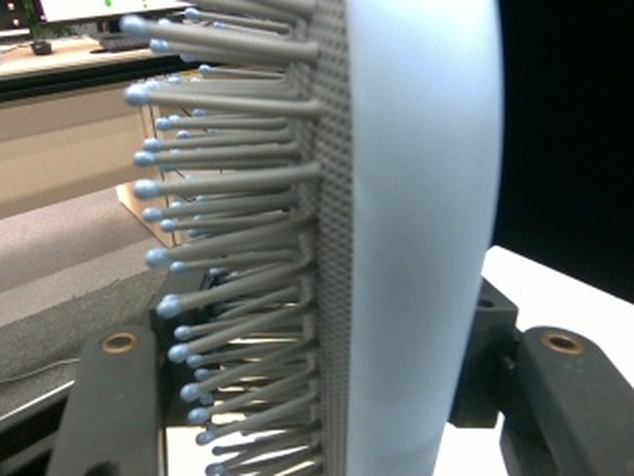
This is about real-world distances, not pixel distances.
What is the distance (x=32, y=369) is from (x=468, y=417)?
1.44m

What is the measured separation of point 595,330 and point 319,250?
0.45m

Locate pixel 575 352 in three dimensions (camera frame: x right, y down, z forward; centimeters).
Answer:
(4.2, 1.8, 7.3)

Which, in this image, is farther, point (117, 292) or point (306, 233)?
point (117, 292)

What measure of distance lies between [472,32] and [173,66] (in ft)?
3.46

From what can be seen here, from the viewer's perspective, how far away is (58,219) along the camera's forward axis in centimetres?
192.5

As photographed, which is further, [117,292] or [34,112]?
[117,292]

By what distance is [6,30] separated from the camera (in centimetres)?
138.2

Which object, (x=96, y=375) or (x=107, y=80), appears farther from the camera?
(x=107, y=80)

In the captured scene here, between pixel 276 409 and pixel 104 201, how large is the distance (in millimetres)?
2295

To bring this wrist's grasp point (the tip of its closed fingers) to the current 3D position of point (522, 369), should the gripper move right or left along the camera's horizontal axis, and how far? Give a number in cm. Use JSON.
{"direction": "right", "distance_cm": 3.5}

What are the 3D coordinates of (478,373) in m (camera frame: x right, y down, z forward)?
(0.030, 0.025, 0.083)

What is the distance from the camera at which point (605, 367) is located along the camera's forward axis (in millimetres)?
69

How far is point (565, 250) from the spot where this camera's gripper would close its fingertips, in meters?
0.58

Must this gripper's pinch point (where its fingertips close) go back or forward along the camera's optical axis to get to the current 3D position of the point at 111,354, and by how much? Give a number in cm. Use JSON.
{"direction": "back", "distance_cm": 4.8}

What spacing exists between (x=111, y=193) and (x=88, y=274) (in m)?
0.73

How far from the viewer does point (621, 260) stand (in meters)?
0.54

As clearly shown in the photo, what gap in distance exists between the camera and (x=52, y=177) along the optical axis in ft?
4.33

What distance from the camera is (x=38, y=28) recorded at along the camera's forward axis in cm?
144.1

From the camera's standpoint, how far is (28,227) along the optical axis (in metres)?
1.86

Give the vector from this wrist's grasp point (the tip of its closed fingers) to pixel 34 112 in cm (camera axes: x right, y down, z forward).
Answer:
(-85.0, -38.8, 110.4)

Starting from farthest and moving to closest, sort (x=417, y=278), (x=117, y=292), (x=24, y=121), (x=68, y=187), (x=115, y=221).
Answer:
(x=115, y=221) > (x=117, y=292) > (x=68, y=187) > (x=24, y=121) > (x=417, y=278)

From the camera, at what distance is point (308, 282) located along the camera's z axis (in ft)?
0.23

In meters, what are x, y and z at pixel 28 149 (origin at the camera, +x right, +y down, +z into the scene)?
(-0.887, -0.272, 1.241)

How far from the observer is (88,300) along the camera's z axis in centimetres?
144.6

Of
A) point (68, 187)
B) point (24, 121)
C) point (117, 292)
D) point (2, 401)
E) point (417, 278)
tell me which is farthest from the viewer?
point (117, 292)

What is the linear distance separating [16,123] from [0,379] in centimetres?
74.8
